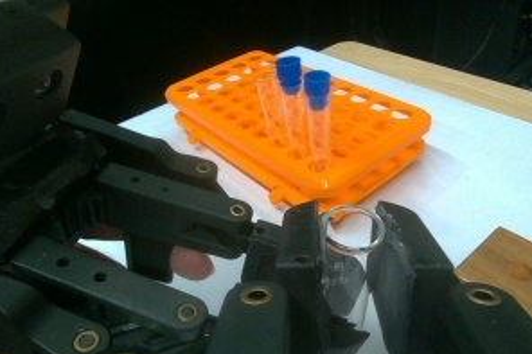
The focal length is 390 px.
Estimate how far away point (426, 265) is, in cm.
6.6
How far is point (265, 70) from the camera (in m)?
0.41
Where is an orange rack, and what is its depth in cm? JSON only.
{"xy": [380, 130], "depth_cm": 31.1}
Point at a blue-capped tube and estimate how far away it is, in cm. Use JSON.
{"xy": [319, 76], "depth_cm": 23.1}
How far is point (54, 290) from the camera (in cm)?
9.6
